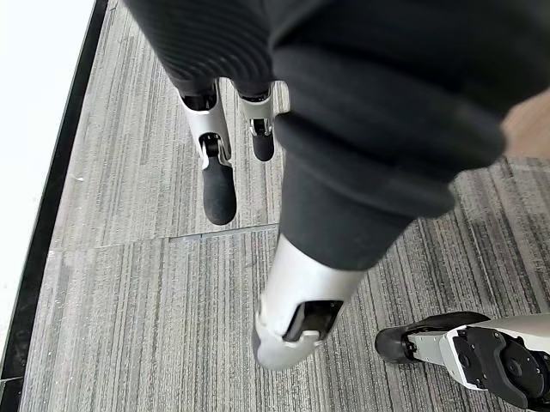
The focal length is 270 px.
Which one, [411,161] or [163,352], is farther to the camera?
[163,352]

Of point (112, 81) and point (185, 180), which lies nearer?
point (185, 180)

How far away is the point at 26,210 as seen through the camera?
2.169ft

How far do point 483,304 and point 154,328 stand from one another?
2.031 feet

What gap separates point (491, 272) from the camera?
0.455m

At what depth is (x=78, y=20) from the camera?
885 mm

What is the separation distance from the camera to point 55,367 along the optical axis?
1.953 feet

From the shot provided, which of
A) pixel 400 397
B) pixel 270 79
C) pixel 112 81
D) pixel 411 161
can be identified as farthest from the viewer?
pixel 112 81

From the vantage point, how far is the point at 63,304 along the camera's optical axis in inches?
25.30

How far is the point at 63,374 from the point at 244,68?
0.785m

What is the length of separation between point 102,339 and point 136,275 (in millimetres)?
148

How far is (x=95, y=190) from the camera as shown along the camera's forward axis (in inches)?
28.76

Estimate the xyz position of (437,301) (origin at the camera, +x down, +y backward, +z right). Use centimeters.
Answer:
(13.8, -46.2, 26.6)

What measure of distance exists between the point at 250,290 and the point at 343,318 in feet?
0.613

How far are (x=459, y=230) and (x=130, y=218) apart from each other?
72.1 cm

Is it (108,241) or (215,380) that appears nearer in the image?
(215,380)

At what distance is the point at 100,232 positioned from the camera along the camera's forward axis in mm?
682

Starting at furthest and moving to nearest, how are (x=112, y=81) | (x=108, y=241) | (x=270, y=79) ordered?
(x=112, y=81) > (x=108, y=241) > (x=270, y=79)

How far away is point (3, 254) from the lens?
23.63 inches

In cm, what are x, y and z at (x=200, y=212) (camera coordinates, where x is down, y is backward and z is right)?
(-2.0, -62.9, -18.9)

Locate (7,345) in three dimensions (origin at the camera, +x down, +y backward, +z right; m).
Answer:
(0.272, -0.576, -0.597)

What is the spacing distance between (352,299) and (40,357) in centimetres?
71.1

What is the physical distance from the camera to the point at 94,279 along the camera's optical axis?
64.3cm
